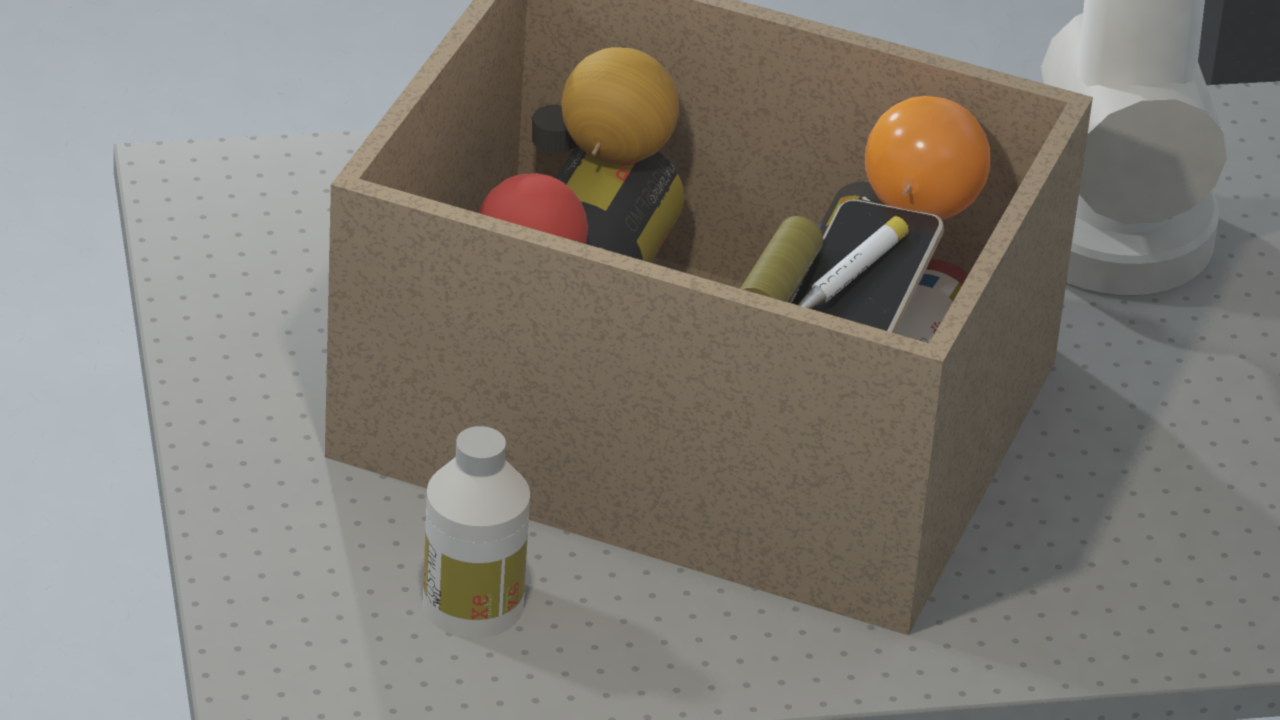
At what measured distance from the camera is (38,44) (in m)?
4.709

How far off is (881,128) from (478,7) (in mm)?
277

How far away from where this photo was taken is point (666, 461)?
9.828 feet

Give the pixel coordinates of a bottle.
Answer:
(476, 539)

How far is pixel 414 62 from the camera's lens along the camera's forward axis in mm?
4722

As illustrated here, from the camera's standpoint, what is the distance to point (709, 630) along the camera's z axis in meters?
2.997

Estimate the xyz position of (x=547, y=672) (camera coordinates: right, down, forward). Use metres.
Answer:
(-0.057, 0.192, 2.958)

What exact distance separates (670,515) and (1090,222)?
0.438 m

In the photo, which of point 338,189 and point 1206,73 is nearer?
point 338,189

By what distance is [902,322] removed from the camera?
121.27 inches

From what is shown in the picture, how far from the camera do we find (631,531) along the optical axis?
304.1 cm

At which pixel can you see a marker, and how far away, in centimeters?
(855, 263), 303.3 centimeters

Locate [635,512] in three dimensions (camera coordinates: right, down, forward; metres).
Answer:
(-0.003, 0.096, 3.030)

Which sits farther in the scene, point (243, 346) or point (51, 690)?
point (51, 690)

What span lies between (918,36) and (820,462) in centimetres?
190.6

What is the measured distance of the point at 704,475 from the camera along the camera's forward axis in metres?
2.990

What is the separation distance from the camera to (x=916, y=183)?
305.8cm

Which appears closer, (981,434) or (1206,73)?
(981,434)

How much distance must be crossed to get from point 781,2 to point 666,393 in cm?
191.9
